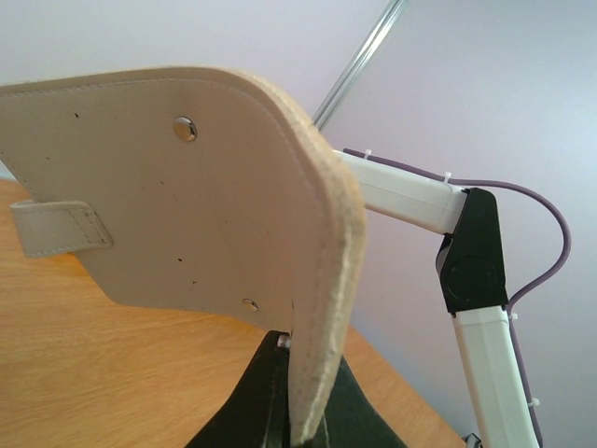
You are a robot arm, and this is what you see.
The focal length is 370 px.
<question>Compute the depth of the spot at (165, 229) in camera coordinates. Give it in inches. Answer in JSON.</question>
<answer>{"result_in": 5.3}</answer>
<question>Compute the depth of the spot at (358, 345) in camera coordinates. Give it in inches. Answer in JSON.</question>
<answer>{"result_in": 30.5}</answer>
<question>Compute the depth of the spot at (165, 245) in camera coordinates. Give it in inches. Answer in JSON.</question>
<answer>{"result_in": 5.5}</answer>
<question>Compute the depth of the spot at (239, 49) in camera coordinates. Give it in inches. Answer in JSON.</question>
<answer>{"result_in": 27.8}</answer>
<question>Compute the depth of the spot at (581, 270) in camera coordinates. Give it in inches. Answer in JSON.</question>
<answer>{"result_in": 25.9}</answer>
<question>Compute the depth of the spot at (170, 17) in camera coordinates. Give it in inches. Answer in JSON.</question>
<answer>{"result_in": 23.0}</answer>
